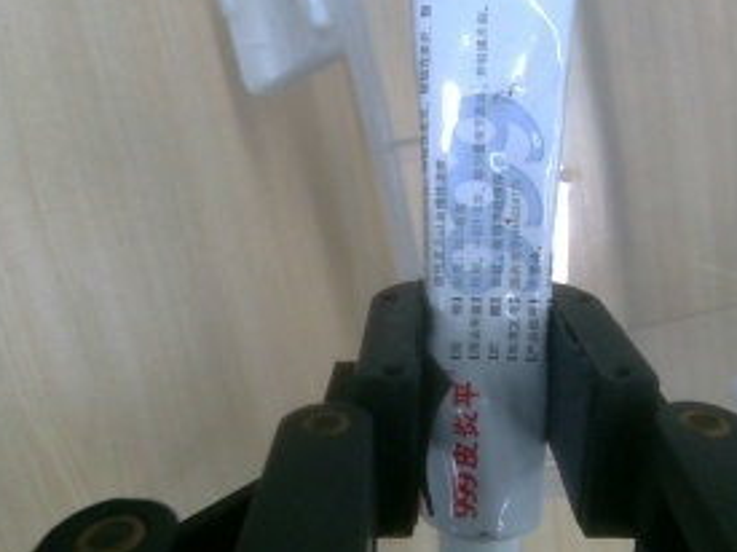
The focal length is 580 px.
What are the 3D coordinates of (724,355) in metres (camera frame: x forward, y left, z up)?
(0.255, -0.166, -0.037)

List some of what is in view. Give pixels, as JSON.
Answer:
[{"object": "tube", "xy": [489, 237]}]

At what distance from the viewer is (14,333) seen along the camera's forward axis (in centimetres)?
25.7

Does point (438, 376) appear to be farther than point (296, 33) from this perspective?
No

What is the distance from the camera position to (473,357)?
8.4 cm

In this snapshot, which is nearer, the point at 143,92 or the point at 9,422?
the point at 143,92

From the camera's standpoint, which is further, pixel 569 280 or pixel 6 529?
pixel 6 529

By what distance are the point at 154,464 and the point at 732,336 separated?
0.27 meters

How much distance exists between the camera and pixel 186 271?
0.25m

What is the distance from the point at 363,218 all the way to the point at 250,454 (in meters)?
0.12

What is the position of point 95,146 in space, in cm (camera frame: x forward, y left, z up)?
(24.2, 10.7, 5.1)

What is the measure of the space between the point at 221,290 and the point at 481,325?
0.612ft

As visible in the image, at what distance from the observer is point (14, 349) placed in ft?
0.85

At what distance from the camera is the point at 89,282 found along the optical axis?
9.95 inches

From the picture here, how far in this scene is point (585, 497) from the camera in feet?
0.24

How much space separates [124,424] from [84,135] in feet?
0.40

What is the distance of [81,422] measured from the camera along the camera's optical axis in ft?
0.87

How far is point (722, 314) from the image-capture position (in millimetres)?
251
